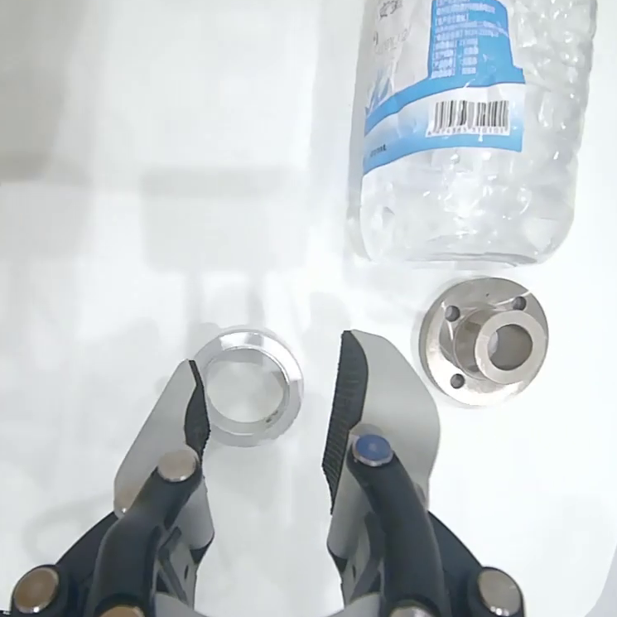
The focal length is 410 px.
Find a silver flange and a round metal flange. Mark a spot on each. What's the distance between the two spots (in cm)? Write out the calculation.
Silver flange: at (483, 340), depth ≈ 16.0 cm
Round metal flange: at (240, 344), depth ≈ 16.5 cm
Difference in the image plane ≈ 9.8 cm
Depth difference = 16.5 − 16.0 = 0.5 cm
Total distance = √(difference in the image plane² + depth difference²) = √(9.8² + 0.5²) = 9.8 cm
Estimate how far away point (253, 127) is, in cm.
16.7
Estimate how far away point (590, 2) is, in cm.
12.2
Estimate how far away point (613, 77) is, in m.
0.169
